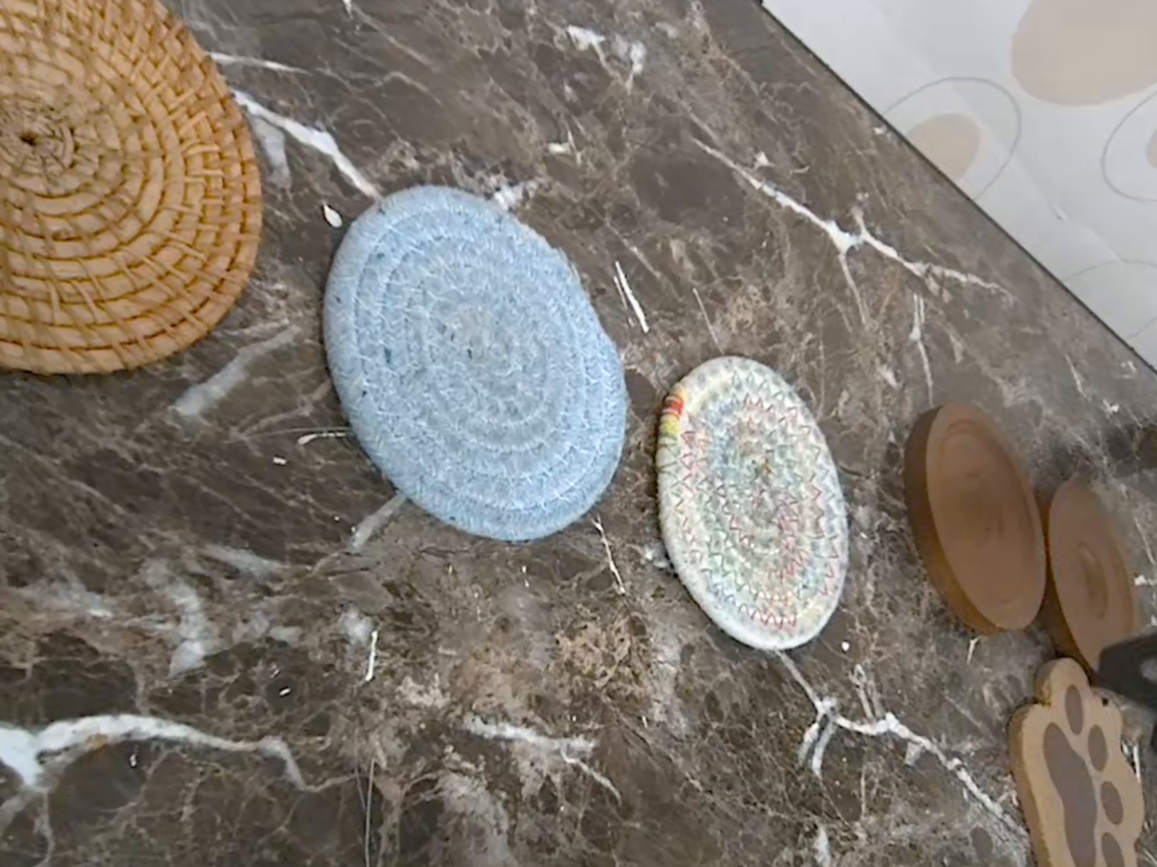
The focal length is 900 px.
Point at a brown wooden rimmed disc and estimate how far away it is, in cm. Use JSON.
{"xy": [978, 535], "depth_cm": 43.2}
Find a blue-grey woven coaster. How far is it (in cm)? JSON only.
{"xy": [480, 378], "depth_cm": 27.1}
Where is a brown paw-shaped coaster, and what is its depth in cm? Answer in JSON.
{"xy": [1068, 735], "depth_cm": 45.7}
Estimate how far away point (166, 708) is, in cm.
20.3
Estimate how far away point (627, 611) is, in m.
0.296
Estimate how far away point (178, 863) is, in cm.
19.8
